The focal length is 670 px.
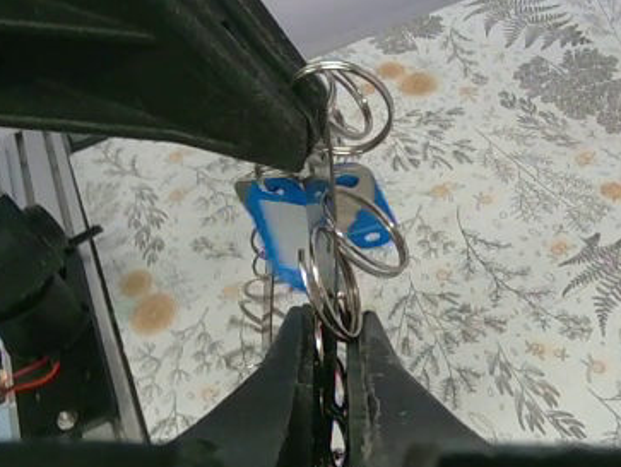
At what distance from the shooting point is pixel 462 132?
2.079ft

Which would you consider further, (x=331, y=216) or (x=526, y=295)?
(x=526, y=295)

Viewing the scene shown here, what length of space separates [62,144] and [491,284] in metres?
0.476

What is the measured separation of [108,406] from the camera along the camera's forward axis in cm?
49.6

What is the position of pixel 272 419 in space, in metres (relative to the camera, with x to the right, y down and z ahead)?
(-0.005, 0.024, 0.087)

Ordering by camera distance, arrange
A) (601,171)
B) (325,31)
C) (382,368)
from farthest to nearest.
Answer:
(325,31)
(601,171)
(382,368)

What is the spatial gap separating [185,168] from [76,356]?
0.724ft

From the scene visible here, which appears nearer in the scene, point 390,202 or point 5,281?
point 5,281

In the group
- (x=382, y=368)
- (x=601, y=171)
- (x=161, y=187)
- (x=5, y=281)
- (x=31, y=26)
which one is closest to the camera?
(x=382, y=368)

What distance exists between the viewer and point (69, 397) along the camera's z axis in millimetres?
507

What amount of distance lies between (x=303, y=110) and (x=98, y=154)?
616 millimetres

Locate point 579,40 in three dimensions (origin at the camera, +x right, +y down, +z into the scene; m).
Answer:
(0.285, -0.205, 0.697)

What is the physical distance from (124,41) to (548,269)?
451mm

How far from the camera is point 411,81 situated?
2.295ft

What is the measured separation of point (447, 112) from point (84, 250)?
1.208 ft

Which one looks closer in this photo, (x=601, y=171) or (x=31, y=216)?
(x=31, y=216)

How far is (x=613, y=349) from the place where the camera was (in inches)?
18.15

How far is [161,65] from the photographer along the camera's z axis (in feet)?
0.427

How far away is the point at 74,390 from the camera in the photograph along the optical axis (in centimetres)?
51.0

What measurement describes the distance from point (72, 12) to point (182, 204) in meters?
0.513

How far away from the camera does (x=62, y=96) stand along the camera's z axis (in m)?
0.145

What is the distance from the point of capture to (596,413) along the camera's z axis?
1.423 ft

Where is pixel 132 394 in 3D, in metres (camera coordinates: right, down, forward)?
(-0.135, 0.122, 0.512)
